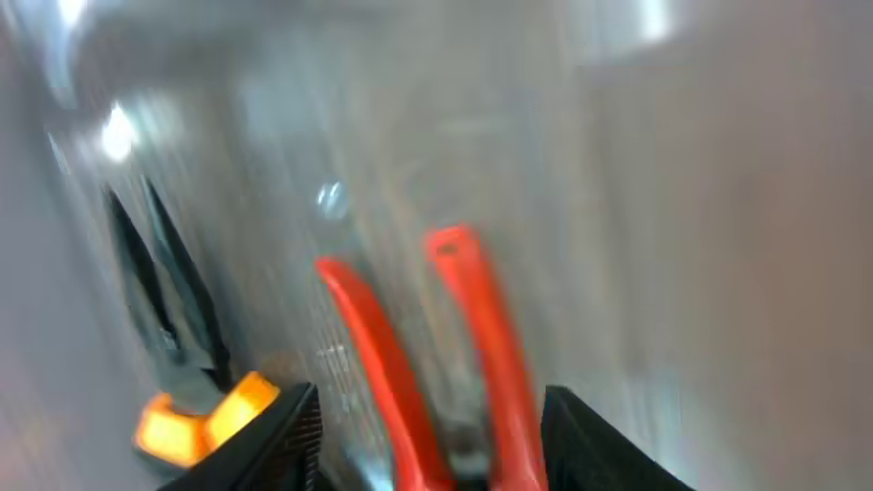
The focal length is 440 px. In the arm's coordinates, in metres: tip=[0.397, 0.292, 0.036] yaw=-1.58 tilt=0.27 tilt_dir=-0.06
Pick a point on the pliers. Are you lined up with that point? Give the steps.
Pliers: pixel (456, 254)
Going straight down, the gripper lands at: (431, 332)
Error right in the picture ≈ 0.008 m
Error up in the picture ≈ 0.026 m
Picture right, in the arm's axes = (cos(yaw), sin(yaw)) = (cos(-1.58), sin(-1.58)) = (-0.009, -1.000)
Picture up, in the arm's axes = (-sin(yaw), cos(yaw)) = (1.000, -0.009)
Move = error right · picture right + error up · picture up = 0.008 · (-0.009, -1.000) + 0.026 · (1.000, -0.009) = (0.026, -0.008) m
Target = tip + move = (0.397, 0.292) + (0.026, -0.008) = (0.423, 0.284) m
Distance to move = √(0.026² + (-0.008)²) = 0.027 m
Lined up (within 0.02 m)? 0.027 ≥ 0.02, so no
